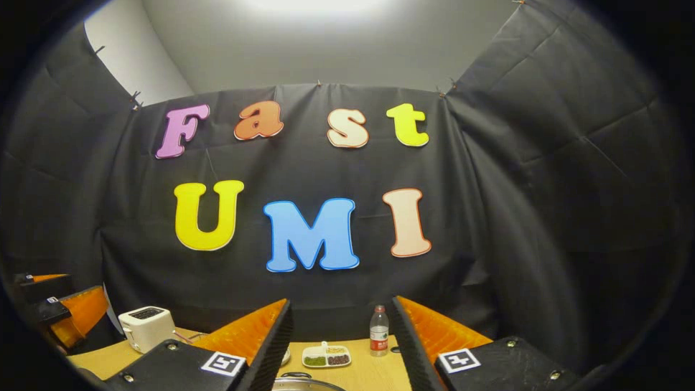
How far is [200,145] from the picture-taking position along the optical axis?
2.901 feet

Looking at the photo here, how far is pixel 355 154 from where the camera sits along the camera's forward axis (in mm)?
958

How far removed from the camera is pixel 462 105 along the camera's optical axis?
97.0 cm

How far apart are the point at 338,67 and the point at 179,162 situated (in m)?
1.918

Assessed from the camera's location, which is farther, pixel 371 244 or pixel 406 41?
pixel 406 41

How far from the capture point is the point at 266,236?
0.828 metres

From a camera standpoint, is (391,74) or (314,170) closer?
(314,170)

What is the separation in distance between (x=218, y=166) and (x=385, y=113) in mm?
816

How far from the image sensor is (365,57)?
6.306 ft

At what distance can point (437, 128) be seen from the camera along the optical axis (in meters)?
1.048

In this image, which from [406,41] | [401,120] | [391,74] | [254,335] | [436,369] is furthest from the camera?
[391,74]

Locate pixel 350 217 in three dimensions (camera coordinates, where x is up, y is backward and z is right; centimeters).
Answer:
(-9.7, -87.9, 1.3)

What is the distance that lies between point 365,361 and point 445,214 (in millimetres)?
717

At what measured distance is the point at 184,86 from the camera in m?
1.883

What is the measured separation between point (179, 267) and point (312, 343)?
0.653 metres

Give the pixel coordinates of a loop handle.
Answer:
[295,375]

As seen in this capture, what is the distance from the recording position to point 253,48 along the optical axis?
171.1cm

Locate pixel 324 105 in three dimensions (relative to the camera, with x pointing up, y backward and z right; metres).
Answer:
(0.487, -1.024, -0.104)
